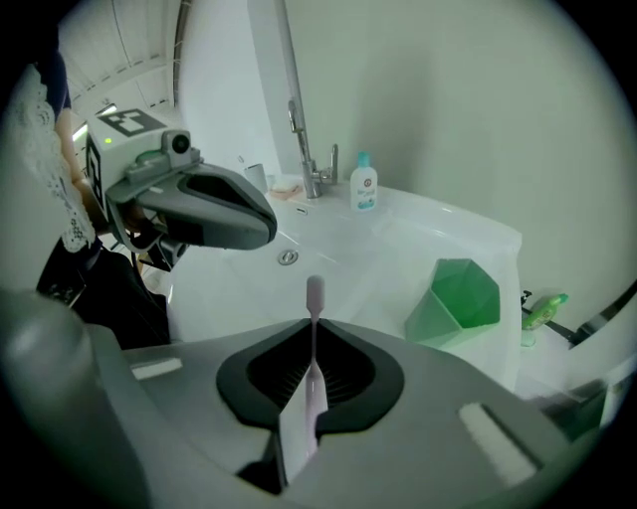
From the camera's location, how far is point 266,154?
624 millimetres

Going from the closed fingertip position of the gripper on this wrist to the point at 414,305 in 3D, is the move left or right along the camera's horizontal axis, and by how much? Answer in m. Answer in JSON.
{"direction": "right", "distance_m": 0.150}

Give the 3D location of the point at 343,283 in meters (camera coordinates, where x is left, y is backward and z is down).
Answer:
(-0.063, -0.351, 0.083)

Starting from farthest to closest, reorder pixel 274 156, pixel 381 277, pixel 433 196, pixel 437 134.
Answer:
pixel 274 156
pixel 433 196
pixel 437 134
pixel 381 277

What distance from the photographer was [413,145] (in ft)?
1.162

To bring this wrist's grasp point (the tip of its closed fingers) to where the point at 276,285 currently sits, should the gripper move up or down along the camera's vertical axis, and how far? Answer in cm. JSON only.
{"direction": "down", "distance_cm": 4.6}

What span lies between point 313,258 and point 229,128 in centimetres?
105.7

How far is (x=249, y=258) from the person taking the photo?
48.2 cm

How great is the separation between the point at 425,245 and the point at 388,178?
1.073 feet

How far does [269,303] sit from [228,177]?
31.2cm

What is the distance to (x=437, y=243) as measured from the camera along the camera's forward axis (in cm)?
25.9

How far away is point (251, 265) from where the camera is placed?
45.9 cm

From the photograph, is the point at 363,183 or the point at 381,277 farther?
the point at 363,183

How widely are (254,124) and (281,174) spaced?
0.290m

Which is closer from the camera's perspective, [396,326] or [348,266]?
[396,326]

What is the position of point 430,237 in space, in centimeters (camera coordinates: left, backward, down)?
(-24.1, -27.5, -2.6)

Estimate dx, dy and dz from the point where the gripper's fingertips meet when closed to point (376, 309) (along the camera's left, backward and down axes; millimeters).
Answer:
(-97, -104, 39)

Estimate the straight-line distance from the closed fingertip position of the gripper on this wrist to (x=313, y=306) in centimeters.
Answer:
1.1

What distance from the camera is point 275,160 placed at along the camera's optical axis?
23.60 inches

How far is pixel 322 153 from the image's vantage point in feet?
1.977

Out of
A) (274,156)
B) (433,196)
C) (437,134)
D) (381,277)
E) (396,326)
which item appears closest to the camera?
(396,326)

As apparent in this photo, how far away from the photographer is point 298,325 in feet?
0.325

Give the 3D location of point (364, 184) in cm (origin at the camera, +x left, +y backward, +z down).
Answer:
(-9.9, -29.3, -13.6)

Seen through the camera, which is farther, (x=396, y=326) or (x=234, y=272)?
(x=234, y=272)

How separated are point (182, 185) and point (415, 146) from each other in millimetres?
546

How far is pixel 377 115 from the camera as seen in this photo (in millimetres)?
364

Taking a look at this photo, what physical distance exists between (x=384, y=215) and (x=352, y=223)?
3.04 inches
